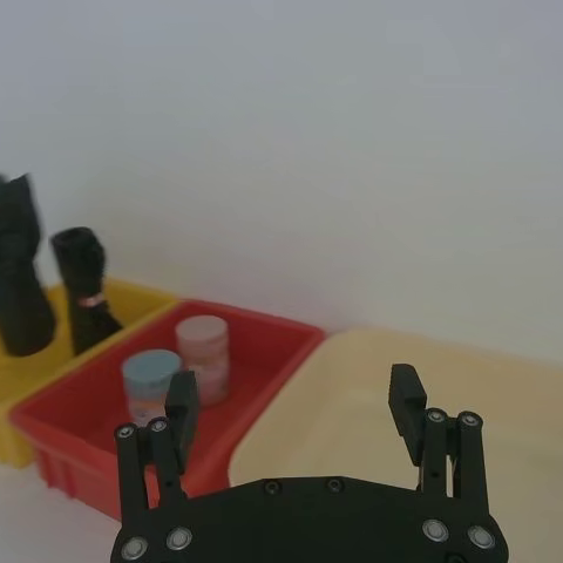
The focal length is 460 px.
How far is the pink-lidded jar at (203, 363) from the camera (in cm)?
46.5
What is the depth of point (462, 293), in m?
0.40
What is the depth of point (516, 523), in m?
0.34
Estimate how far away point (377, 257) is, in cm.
43.3
